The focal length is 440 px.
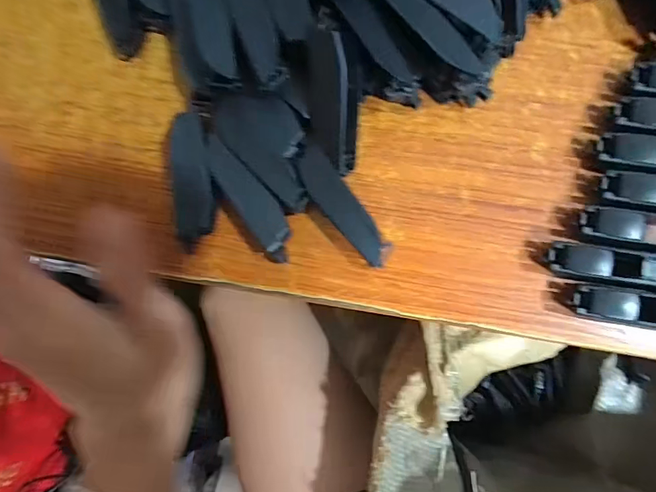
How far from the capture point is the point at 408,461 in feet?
1.120

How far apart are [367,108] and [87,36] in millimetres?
168

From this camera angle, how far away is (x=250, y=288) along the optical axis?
9.11 inches

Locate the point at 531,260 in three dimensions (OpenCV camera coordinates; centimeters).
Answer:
(10.3, 0.7, 21.7)

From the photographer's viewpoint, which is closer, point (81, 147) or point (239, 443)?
point (81, 147)

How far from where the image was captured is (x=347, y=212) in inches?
8.41

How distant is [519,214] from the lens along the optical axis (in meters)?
0.219

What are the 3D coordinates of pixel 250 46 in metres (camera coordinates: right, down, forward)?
(-0.036, -0.094, 0.209)

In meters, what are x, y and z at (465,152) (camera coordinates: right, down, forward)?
(0.071, -0.048, 0.225)

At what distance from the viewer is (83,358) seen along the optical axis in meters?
0.165

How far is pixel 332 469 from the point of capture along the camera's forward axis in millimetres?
330

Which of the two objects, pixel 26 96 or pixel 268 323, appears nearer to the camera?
pixel 26 96

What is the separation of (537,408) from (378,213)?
15.44 inches

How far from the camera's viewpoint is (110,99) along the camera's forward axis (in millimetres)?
253

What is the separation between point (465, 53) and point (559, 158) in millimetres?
74

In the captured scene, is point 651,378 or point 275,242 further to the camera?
point 651,378

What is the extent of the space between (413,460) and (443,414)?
100mm

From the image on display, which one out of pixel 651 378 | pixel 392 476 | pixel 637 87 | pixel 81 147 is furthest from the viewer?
pixel 651 378

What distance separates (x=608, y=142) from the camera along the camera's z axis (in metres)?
0.204

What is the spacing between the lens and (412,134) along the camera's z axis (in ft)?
0.754

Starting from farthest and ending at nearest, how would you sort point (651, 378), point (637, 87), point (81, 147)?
point (651, 378) > point (81, 147) > point (637, 87)

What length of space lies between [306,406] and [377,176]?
0.666 ft

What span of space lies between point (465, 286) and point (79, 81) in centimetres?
24.4
